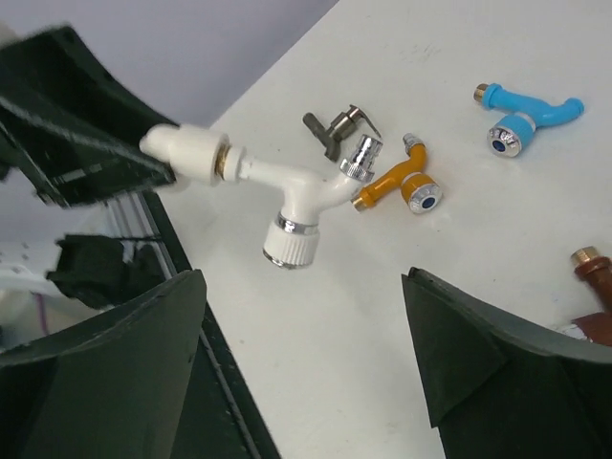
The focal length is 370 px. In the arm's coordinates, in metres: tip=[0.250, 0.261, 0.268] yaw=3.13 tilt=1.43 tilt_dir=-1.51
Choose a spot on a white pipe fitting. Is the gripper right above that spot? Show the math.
White pipe fitting: at (201, 153)
Going straight down, the gripper lands at: (432, 377)
Gap right in the picture ~ -0.078 m
Gap up in the picture ~ 0.103 m
Picture right, in the arm's axes = (cos(yaw), sin(yaw)) = (cos(3.13), sin(3.13)) = (-1.000, 0.012)
Picture up, in the arm's axes = (-sin(yaw), cos(yaw)) = (-0.012, -1.000)
Move = gap right * picture right + gap up * picture up = -0.078 * (-1.000, 0.012) + 0.103 * (-0.012, -1.000) = (0.077, -0.104) m
Goal = tip + move = (0.250, 0.261) + (0.077, -0.104) = (0.327, 0.157) m
Distance to move = sqrt(0.077**2 + (-0.104)**2) = 0.129 m
Lined up (within 0.02 m)? 0.129 >= 0.02, so no
